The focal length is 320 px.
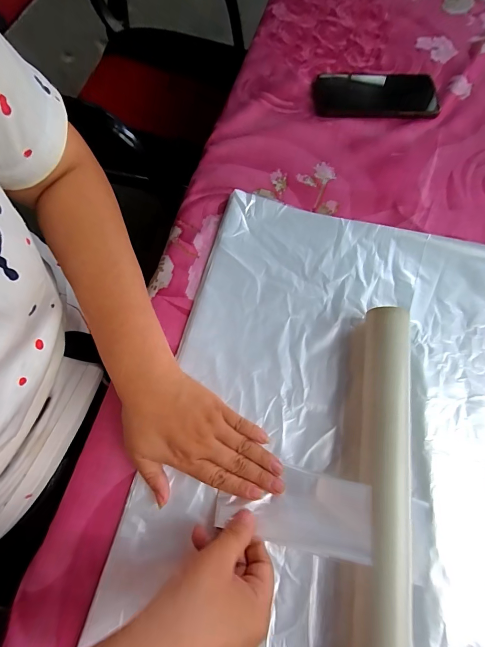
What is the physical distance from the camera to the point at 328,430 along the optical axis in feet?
0.989

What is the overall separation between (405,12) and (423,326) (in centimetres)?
49.4

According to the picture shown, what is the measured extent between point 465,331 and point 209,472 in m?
0.288

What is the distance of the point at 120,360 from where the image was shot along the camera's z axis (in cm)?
26.6

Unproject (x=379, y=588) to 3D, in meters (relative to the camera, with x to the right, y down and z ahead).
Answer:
(0.105, 0.202, 0.246)

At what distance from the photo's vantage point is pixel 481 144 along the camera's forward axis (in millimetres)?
415

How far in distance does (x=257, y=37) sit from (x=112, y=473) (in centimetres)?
61.8

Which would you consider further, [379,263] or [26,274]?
[379,263]

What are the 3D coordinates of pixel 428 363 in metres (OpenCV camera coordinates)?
(0.184, 0.040, 0.319)

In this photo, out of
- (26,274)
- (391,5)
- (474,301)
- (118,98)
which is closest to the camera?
(26,274)

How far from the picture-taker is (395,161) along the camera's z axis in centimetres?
41.1

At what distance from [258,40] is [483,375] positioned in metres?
0.553

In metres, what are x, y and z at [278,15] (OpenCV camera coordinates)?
(0.056, -0.475, 0.497)

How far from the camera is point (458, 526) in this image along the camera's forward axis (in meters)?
0.273

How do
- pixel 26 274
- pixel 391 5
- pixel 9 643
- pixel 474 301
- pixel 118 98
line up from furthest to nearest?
pixel 118 98
pixel 391 5
pixel 474 301
pixel 9 643
pixel 26 274

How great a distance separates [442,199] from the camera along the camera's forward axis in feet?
1.296

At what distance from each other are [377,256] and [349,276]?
0.043 m

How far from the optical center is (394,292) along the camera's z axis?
0.348 meters

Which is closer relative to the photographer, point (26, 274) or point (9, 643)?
point (26, 274)

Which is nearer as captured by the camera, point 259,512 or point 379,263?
point 259,512

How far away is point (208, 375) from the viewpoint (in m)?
0.318

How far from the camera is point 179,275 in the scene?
1.183 feet

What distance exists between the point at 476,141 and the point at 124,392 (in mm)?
519
